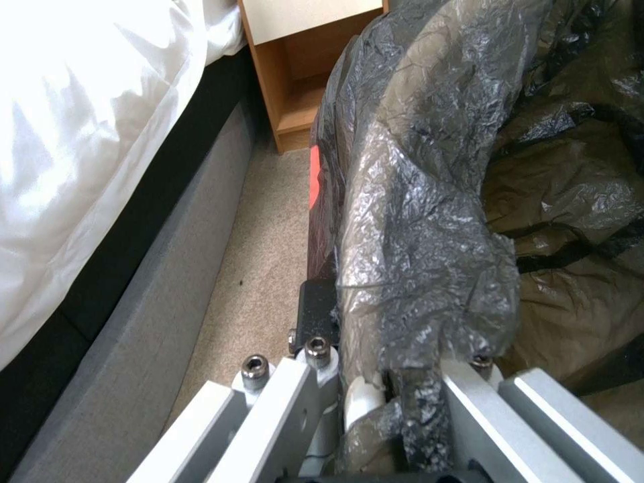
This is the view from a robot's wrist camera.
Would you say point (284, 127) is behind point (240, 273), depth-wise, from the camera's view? Yes.
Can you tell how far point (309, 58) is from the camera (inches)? 41.3 inches.
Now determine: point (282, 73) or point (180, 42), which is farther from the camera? Point (282, 73).
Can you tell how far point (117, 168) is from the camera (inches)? 18.6 inches.
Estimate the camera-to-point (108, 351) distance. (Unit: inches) 18.8 inches.
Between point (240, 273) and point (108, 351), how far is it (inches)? 12.1 inches.
